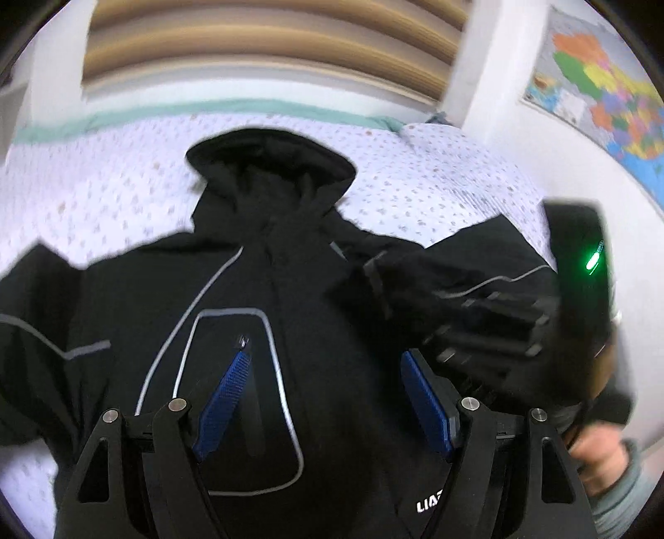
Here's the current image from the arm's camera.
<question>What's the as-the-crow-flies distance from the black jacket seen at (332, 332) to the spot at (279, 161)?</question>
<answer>approx. 30.9 cm</answer>
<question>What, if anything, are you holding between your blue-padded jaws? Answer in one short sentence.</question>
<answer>Nothing is held between the jaws, which are open.</answer>
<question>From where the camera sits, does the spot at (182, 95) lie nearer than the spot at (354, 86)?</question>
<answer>yes</answer>
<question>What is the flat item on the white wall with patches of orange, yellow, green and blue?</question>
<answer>A colourful map</answer>
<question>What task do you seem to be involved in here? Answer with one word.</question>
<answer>Folding</answer>
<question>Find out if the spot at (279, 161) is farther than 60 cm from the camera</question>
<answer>no</answer>
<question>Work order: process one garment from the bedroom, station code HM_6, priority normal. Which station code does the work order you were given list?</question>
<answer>Station code HM_6</answer>
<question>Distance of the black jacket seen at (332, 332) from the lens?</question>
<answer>approx. 24.9 cm</answer>
